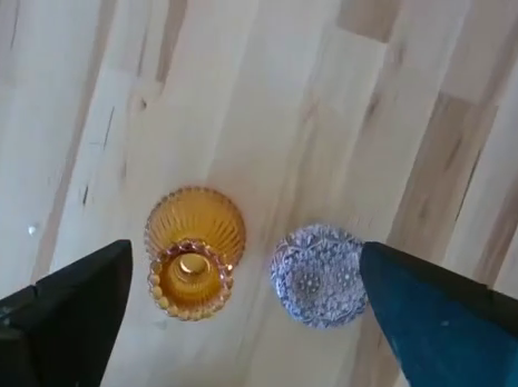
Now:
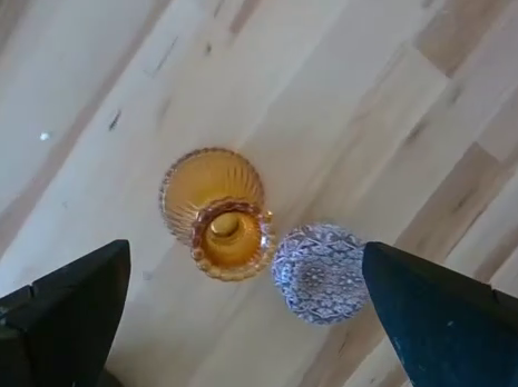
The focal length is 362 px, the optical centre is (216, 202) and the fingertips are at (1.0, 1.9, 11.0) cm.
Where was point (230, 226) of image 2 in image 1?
[200, 264]
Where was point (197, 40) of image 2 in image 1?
[132, 101]
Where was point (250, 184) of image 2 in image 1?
[217, 215]
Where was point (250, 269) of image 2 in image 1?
[218, 301]
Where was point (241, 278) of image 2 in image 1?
[213, 314]
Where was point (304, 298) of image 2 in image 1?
[307, 307]
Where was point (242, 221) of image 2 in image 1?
[204, 259]
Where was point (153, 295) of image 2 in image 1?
[174, 343]
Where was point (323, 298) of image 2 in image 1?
[327, 301]
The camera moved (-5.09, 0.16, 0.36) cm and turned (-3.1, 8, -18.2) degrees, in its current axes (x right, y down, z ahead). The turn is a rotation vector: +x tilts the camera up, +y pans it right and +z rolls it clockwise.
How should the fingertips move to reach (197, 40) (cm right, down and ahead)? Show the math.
In image 1: (132, 101)
Lens distortion: small
Without the rotation = (132, 101) rotated by (3.1, -8, 18.2) degrees = (117, 45)
Disparity in x = 117 - 197 = -80 px
Pixels from centre = 117 - 216 = -99 px
Depth = (focal length * move right - pixels from centre * move ahead) / disparity = (362 * (-5.09) - (-99) * 0.36) / (-80) = (-1842.58 - (-35.64)) / (-80) = -1806.94 / (-80) = 22.6 cm
Right of the camera = (x - centre x) * depth / focal length = (197 - 216) * 22.6 / 362 = -1.2 cm
Down from the camera = (y - centre y) * depth / focal length = (40 - 202) * 22.6 / 362 = -10.1 cm
From the fingertips = (right, down, depth) - fingertips = (-1.2, -10.1, 22.6) - (1.0, 1.9, 11.0) = (-2.2, -12.0, 11.6) cm
Is that point where the fingertips would close? no
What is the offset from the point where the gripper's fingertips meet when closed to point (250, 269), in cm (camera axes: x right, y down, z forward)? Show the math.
In image 1: (218, 301)
Lens distortion: small
Without the rotation = (218, 301) rotated by (3.1, -8, 18.2) degrees = (140, 270)
Disparity in x = 140 - 250 = -110 px
Pixels from centre = 140 - 216 = -76 px
Depth = (focal length * move right - pixels from centre * move ahead) / disparity = (362 * (-5.09) - (-76) * 0.36) / (-110) = (-1842.58 - (-27.36)) / (-110) = -1815.22 / (-110) = 16.5 cm
Right of the camera = (x - centre x) * depth / focal length = (250 - 216) * 16.5 / 362 = 1.5 cm
Down from the camera = (y - centre y) * depth / focal length = (269 - 202) * 16.5 / 362 = 3.1 cm
From the fingertips = (right, down, depth) - fingertips = (1.5, 3.1, 16.5) - (1.0, 1.9, 11.0) = (0.5, 1.2, 5.5) cm
Is that point where the fingertips would close? no
